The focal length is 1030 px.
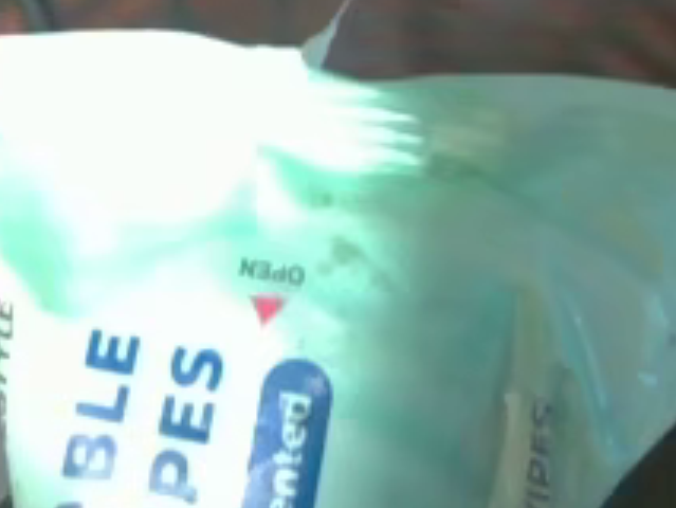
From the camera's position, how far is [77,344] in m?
0.078

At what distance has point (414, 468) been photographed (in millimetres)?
78

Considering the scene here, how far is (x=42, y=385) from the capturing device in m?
0.077

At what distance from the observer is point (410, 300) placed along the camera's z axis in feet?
0.272

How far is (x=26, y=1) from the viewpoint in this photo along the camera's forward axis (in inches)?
8.82

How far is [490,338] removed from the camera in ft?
0.276
